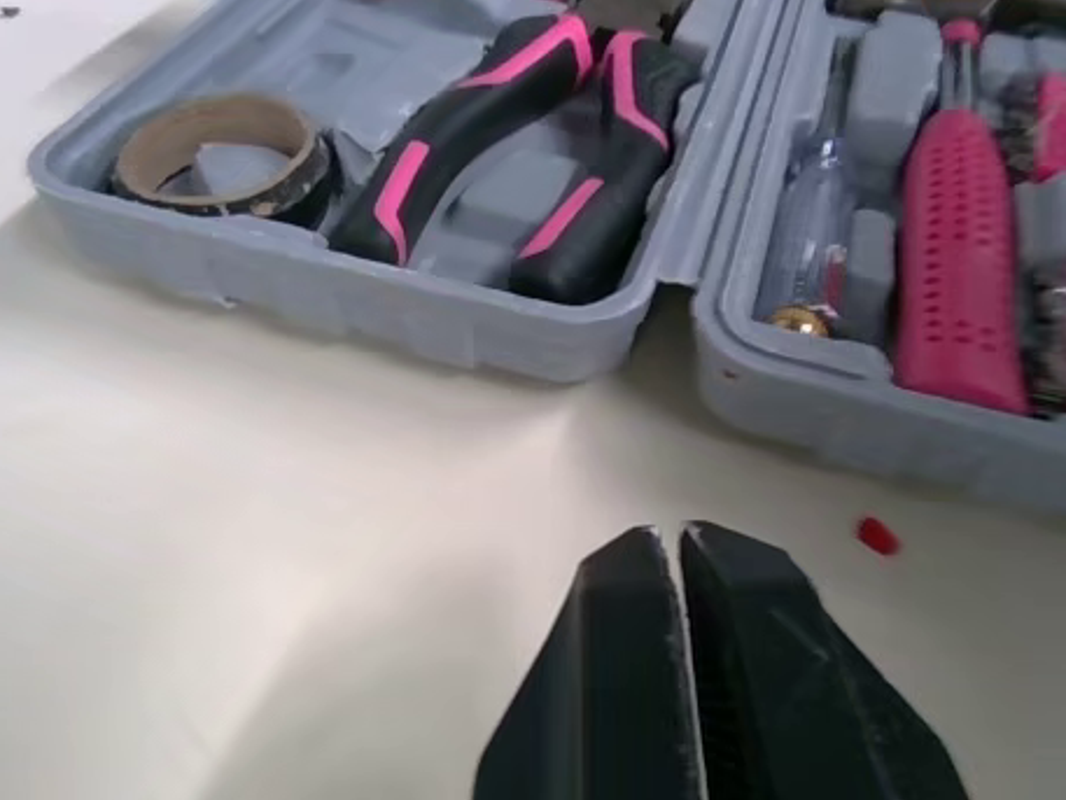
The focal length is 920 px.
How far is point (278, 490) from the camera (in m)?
0.14
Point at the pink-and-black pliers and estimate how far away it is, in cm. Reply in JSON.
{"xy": [609, 33], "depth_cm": 22.0}
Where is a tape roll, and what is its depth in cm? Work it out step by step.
Position in the image: (162, 148)
Endpoints: (123, 145), (334, 166)
Size in the image = sqrt((334 - 123)^2 + (166 - 145)^2) = 212 px
True size: about 4.2 cm
Depth = focal length * true size / size in the image = 920 * 4.2 / 212 = 18.2 cm
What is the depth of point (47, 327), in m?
0.16
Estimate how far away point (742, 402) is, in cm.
15.4
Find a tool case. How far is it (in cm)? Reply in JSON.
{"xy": [292, 33], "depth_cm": 22.3}
